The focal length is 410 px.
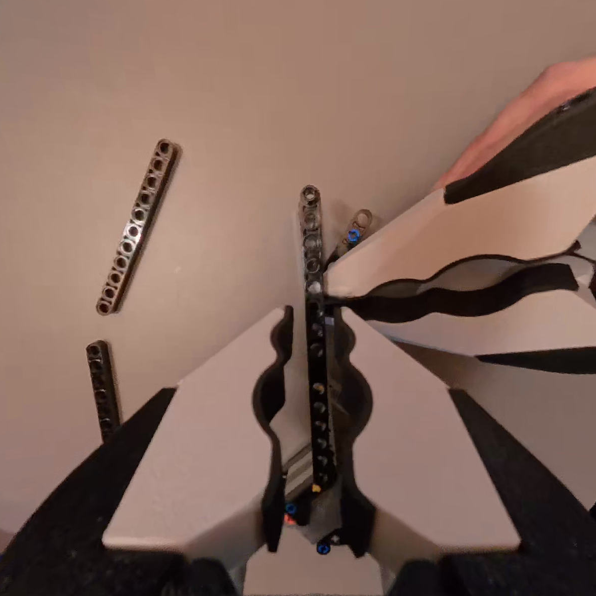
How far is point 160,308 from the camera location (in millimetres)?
211

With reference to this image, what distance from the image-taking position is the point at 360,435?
0.08m

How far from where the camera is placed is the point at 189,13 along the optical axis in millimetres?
198

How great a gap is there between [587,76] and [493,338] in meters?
0.09

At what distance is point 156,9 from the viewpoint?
0.20 m

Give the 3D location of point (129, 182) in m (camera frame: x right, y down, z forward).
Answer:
(-0.079, -0.051, 0.204)

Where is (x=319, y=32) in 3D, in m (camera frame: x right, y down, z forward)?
(0.010, -0.115, 0.200)

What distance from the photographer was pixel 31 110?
0.654ft

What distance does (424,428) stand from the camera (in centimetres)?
8.1

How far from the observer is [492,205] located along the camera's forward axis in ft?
0.40

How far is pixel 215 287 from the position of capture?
0.691 feet

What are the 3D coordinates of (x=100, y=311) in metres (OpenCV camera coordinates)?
(-0.095, 0.009, 0.202)

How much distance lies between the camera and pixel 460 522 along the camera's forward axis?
0.06 meters

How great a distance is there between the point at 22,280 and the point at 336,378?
0.16 metres
